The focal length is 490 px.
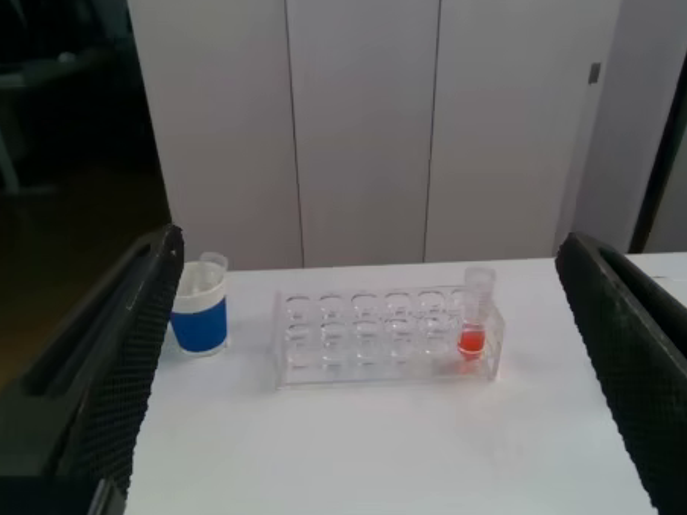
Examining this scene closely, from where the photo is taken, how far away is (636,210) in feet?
4.673

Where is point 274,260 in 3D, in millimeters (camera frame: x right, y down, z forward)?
(-221, 10, 1559)

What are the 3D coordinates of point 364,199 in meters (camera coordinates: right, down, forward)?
(0.062, -0.178, 1.528)

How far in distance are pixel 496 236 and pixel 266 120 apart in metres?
0.723

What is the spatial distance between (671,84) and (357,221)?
35.15 inches

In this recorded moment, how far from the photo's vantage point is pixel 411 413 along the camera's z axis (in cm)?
49.2

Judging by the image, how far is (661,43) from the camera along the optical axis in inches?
48.11

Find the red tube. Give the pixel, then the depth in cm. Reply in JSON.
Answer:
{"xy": [473, 327], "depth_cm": 51.1}

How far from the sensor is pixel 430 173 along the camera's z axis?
4.893ft

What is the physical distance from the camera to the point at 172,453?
1.483ft

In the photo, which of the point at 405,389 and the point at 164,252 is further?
the point at 405,389

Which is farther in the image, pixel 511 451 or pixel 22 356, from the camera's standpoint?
pixel 22 356

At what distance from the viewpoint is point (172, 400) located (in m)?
0.510

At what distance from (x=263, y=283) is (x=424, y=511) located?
39.4 cm

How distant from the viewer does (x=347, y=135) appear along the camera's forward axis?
1423mm

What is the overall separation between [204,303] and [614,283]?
477 mm

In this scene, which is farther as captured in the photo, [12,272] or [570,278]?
[12,272]

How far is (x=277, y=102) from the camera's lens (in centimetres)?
134.3
